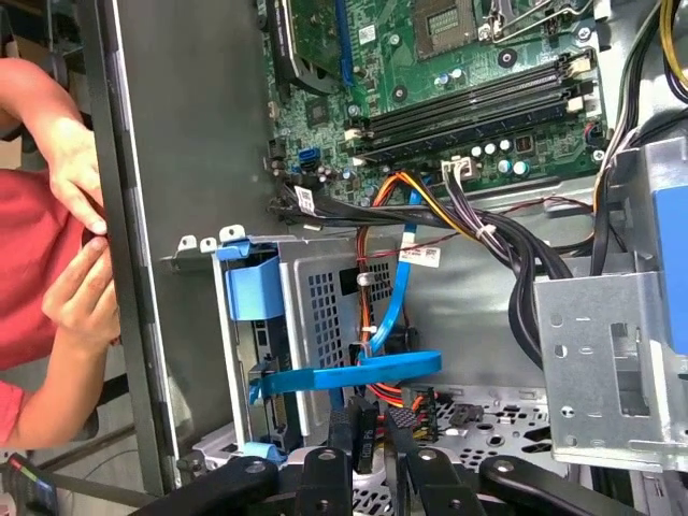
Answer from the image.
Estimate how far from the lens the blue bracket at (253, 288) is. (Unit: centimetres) ~21.2cm.
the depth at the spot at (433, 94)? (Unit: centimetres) ~30.1cm.
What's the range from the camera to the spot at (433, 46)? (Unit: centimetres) ~29.7cm.
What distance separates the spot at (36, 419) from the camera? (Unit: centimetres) ~62.5cm.
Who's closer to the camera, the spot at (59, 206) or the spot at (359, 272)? The spot at (359, 272).
